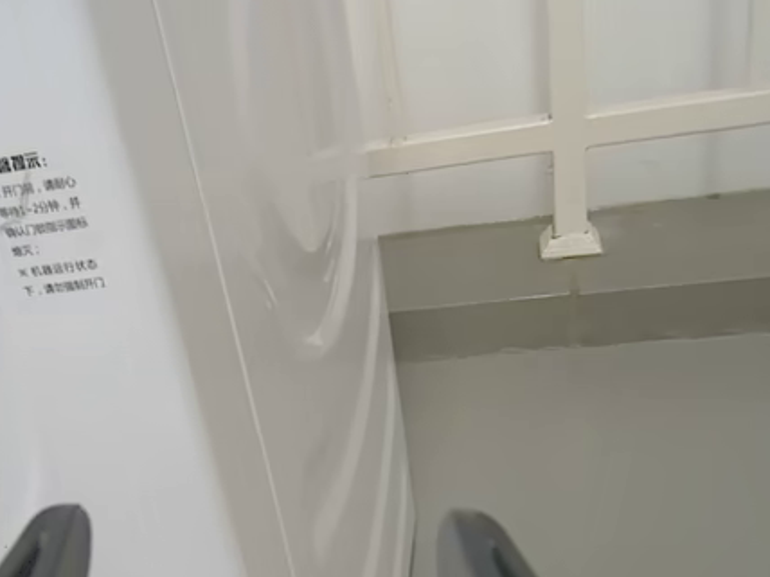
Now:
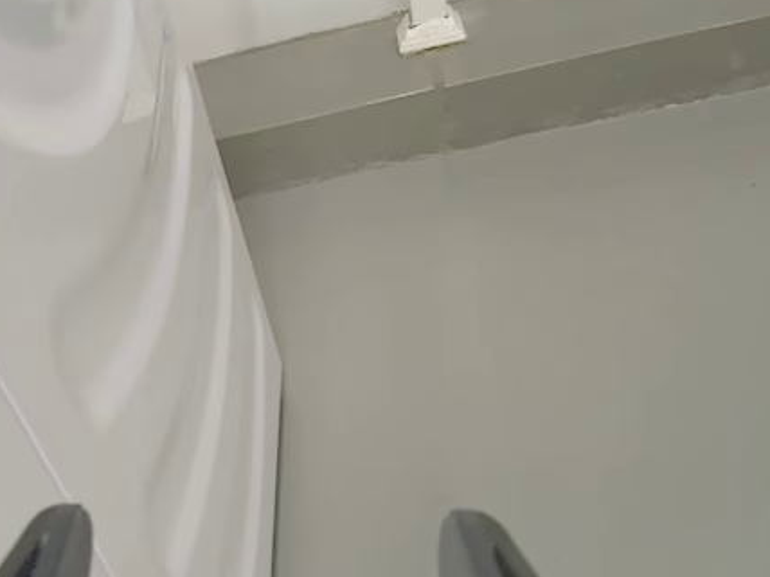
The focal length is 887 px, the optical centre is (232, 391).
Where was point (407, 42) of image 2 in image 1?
[549, 249]
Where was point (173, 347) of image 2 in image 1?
[356, 499]
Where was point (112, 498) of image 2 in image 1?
out of view
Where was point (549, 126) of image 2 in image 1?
[671, 336]
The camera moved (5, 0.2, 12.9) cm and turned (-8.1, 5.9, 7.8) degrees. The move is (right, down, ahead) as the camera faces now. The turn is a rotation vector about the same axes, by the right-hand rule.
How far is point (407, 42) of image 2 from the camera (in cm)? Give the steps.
Same point in image 1: (549, 249)
Lens distortion: small
With the camera's turn undone = (549, 249) rotated by (8.1, -5.9, -7.8) degrees = (428, 87)
Disparity in y = 87 - 42 = 45 px
Pixels from centre = 87 - 391 = -304 px
Depth = (focal length * move down - pixels from centre * move ahead) / disparity = (887 * 0.2 - (-304) * 12.9) / 45 = (177.4 - (-3921.6)) / 45 = 4099 / 45 = 91.1 cm
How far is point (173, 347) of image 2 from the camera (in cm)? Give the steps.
Same point in image 1: (356, 499)
Lens distortion: small
With the camera's turn undone = (356, 499) rotated by (8.1, -5.9, -7.8) degrees = (268, 362)
Disparity in x = 268 - 173 = 95 px
Pixels from centre = 268 - 232 = 36 px
Depth = (focal length * move right - pixels from centre * move ahead) / disparity = (887 * 5 - 36 * 12.9) / 95 = (4435 - 464.4) / 95 = 3970.6 / 95 = 41.8 cm
